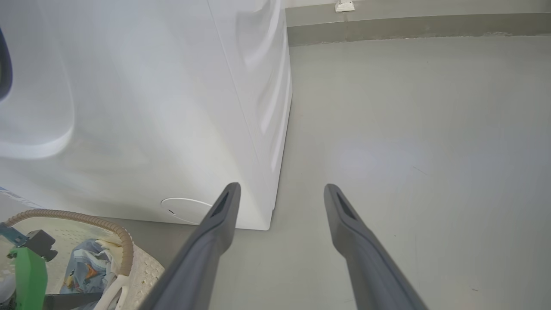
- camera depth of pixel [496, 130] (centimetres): 40
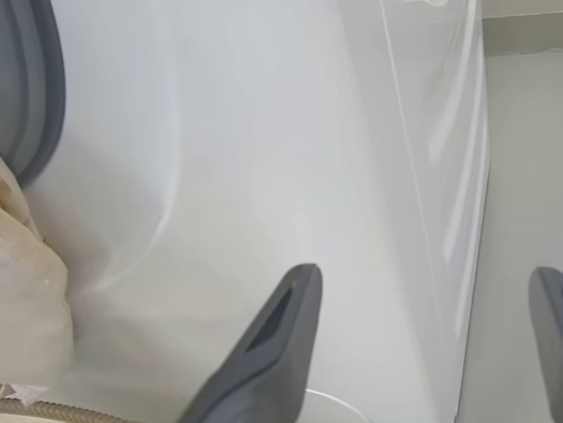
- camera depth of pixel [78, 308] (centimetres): 39
